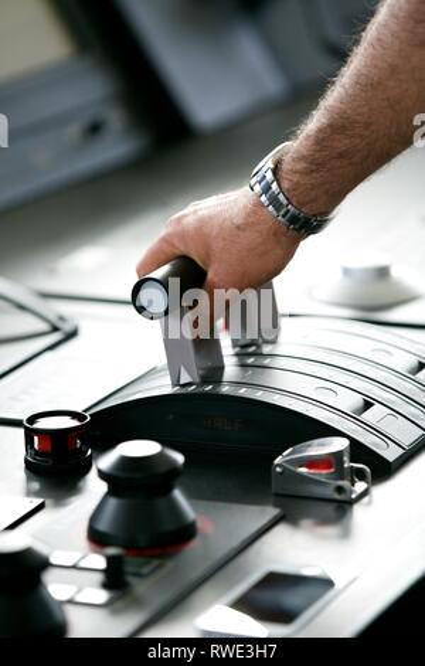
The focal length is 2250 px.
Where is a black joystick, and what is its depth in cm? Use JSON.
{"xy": [142, 499], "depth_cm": 130.5}
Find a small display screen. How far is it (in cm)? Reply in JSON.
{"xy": [282, 597], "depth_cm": 126.3}
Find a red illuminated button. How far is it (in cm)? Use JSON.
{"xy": [57, 442], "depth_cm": 144.7}
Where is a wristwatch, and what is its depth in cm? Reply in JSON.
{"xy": [279, 197], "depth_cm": 155.9}
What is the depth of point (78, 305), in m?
1.842
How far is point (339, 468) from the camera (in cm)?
137.4
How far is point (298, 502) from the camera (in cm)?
138.0
